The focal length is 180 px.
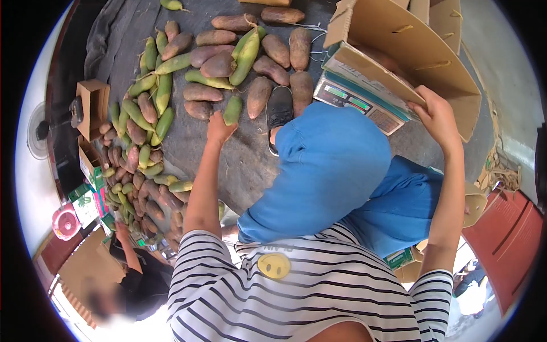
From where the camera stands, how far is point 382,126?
555mm

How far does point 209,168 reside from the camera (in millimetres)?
381

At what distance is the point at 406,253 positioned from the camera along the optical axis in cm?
54.4

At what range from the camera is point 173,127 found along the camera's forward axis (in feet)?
2.176

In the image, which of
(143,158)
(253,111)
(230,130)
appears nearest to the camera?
(230,130)

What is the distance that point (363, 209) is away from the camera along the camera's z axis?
0.421 metres

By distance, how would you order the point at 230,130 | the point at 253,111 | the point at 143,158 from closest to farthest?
1. the point at 230,130
2. the point at 253,111
3. the point at 143,158

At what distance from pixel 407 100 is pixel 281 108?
0.389m

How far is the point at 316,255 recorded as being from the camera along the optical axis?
233mm

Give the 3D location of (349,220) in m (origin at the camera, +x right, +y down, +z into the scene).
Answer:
(0.170, 0.138, 0.415)

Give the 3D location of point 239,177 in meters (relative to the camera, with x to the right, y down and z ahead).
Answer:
(-0.186, 0.042, 0.727)

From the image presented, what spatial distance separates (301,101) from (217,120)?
0.268m

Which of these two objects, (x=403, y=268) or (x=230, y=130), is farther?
(x=403, y=268)

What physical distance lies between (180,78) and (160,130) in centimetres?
24.1

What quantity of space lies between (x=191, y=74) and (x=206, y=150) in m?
0.386

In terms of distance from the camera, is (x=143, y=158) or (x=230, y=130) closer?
(x=230, y=130)

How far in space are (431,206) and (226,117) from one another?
0.654m

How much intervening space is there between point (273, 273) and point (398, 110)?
0.567m

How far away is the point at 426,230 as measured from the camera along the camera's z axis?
0.883 ft

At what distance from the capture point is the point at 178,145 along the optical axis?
69.2 centimetres

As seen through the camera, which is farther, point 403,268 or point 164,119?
point 403,268

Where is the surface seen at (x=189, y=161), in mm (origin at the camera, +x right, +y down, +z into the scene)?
(-429, -26, 715)

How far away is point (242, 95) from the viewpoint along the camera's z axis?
591 mm
